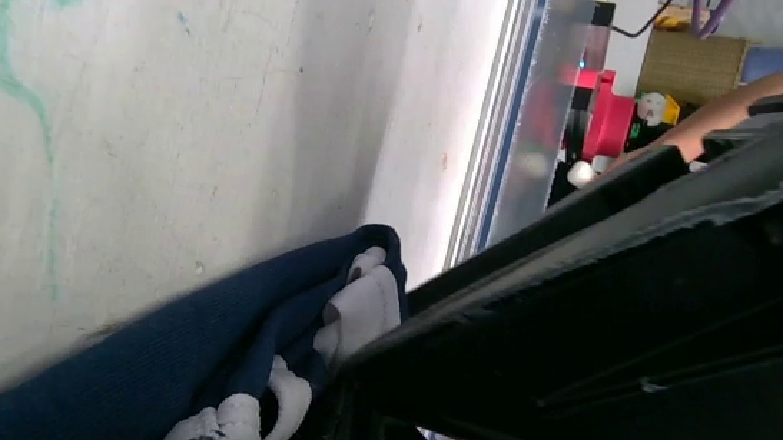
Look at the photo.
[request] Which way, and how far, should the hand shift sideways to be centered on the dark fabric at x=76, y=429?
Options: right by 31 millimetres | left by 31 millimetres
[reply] left by 31 millimetres
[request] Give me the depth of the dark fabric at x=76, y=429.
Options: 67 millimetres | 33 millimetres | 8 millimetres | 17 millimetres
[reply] 67 millimetres
